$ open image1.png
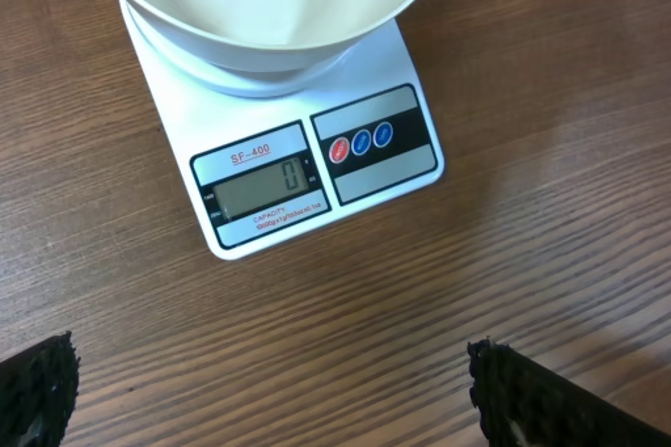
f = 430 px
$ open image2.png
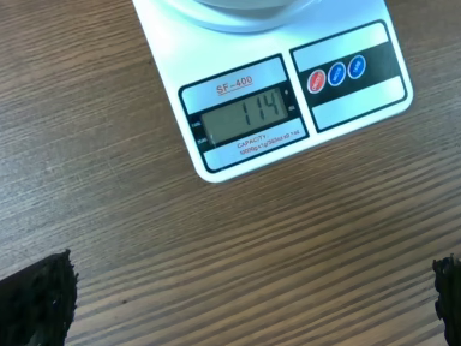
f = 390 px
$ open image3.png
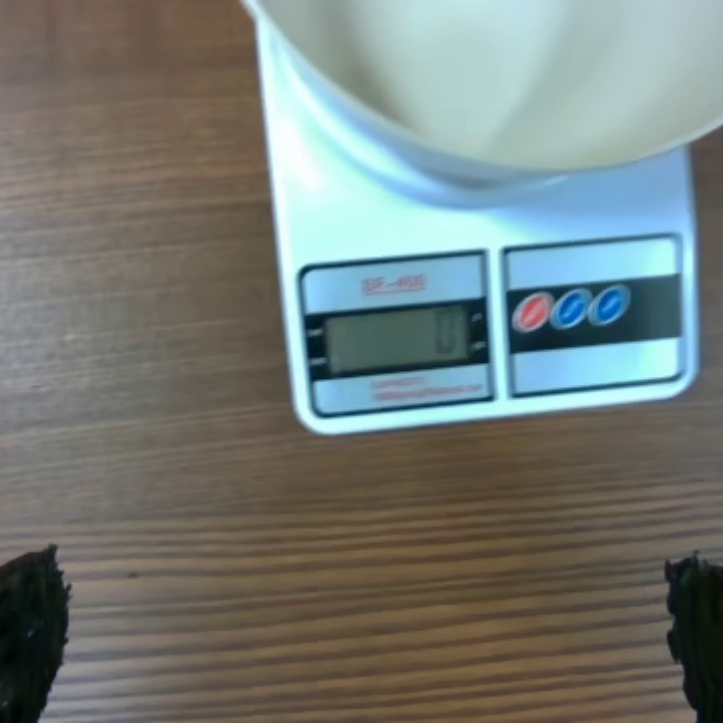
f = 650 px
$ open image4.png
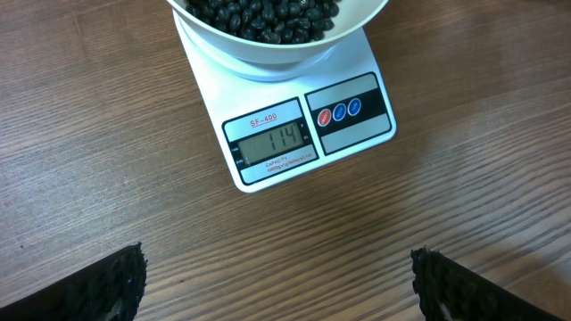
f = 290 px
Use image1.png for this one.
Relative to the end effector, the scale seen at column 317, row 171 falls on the right.
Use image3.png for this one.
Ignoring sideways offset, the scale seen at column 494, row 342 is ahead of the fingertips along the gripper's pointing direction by 5.8 inches.
